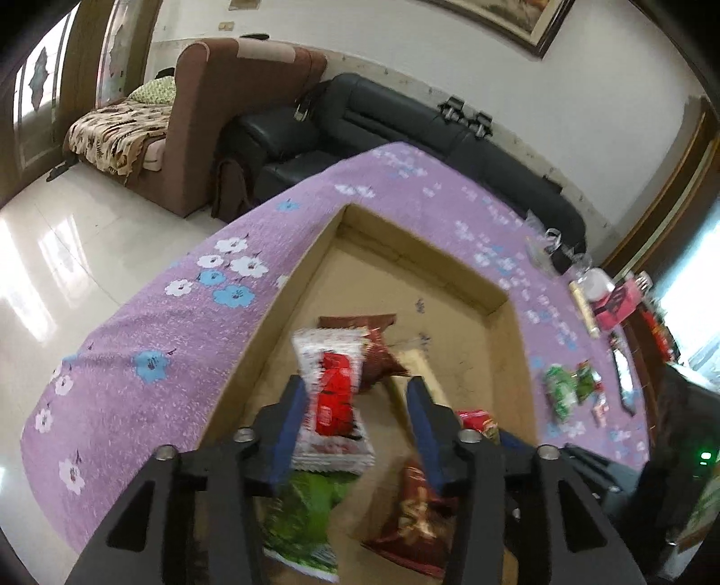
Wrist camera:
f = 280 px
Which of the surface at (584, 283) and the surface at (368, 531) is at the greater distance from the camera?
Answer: The surface at (584, 283).
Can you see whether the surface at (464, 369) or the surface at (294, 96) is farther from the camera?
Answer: The surface at (294, 96).
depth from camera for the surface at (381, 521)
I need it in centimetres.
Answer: 12.4 cm.
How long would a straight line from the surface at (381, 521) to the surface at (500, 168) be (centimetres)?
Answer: 162.2 cm.
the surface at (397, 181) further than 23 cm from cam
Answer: Yes.
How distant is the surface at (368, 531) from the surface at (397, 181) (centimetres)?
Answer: 46.8 cm.
